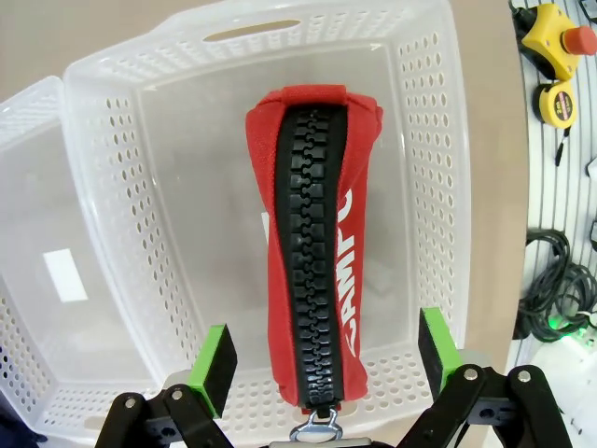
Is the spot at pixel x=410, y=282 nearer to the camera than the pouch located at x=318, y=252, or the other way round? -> the pouch located at x=318, y=252
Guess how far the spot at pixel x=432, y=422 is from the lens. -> approximately 7 cm
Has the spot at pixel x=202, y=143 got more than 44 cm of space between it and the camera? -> no
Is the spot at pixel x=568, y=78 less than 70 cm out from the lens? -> yes
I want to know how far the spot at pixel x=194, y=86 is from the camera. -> approximately 21 cm
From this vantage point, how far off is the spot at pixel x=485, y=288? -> approximately 29 cm
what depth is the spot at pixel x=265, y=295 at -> approximately 27 cm
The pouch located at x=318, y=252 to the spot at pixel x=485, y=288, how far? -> approximately 23 cm
